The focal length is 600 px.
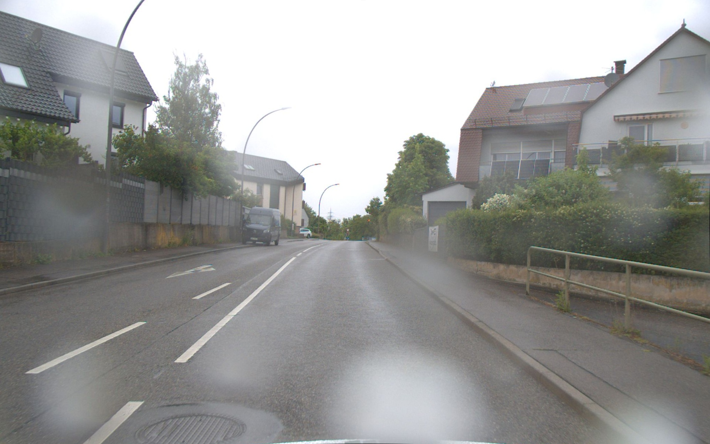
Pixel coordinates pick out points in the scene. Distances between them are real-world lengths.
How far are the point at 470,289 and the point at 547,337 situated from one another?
18.8 feet

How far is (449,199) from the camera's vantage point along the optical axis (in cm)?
3879

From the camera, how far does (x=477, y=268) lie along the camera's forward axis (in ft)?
57.3

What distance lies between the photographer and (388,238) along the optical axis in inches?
2162

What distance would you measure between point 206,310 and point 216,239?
2825cm

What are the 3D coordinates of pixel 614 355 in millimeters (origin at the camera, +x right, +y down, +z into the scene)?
(2927, 1506, 6907)

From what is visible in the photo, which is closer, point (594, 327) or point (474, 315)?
point (594, 327)

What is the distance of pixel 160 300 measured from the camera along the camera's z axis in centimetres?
1185

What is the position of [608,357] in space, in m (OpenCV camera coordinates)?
(2.76, 1.48, 6.67)

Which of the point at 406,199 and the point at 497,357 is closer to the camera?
the point at 497,357

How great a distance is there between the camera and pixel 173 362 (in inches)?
259

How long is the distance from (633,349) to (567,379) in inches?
83.9

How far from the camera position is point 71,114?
2822 cm

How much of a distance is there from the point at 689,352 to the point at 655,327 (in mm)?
2567

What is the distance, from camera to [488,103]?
39295mm

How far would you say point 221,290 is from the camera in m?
13.6

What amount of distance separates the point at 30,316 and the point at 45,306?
916mm

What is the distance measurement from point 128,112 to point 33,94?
6267 millimetres

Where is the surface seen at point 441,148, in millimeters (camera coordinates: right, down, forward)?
(9168, -7590, 67841)

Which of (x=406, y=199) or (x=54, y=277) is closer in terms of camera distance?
(x=54, y=277)

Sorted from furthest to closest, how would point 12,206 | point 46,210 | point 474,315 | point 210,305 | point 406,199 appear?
1. point 406,199
2. point 46,210
3. point 12,206
4. point 210,305
5. point 474,315

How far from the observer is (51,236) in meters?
17.4

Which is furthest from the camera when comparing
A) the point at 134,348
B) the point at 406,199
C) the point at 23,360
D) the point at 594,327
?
the point at 406,199
